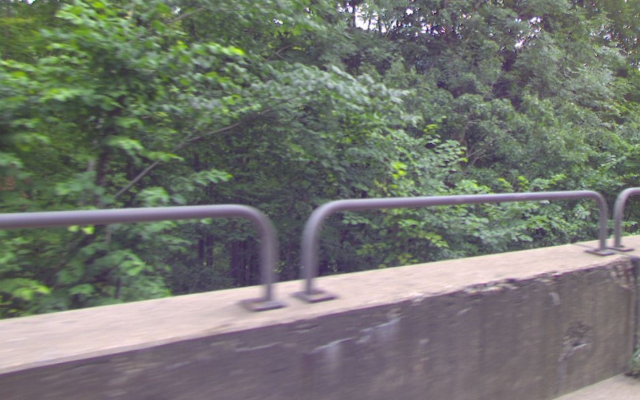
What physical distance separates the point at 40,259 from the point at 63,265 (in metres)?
0.90

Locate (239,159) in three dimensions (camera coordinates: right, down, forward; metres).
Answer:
(-1.42, -0.70, 12.02)

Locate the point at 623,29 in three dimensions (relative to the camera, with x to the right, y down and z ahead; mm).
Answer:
(13324, -7161, 27496)

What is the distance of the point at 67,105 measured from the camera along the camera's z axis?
24.1ft

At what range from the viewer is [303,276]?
17.8m

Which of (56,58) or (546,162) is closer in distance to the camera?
(56,58)

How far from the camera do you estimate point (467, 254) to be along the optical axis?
1195 centimetres

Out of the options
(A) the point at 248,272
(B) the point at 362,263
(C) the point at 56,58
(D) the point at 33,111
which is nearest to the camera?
(D) the point at 33,111

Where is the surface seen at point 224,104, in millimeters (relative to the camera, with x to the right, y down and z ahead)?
(-1253, -1237, 8915)

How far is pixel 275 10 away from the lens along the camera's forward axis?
10106mm

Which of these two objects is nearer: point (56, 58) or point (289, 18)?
point (56, 58)

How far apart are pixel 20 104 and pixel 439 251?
593cm

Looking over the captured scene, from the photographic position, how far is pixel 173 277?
46.3 ft

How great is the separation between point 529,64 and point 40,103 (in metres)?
15.2

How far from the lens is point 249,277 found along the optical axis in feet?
101

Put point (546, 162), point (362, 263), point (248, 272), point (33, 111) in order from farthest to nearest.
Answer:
point (248, 272) → point (362, 263) → point (546, 162) → point (33, 111)

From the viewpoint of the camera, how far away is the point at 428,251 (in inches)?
483

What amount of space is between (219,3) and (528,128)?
6939 millimetres

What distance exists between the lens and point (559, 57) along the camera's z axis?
18.6 m

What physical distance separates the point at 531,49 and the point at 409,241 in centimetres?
1075

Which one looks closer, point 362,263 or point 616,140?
point 362,263

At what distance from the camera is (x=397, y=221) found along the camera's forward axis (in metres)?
10.1

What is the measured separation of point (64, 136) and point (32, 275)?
4.88ft
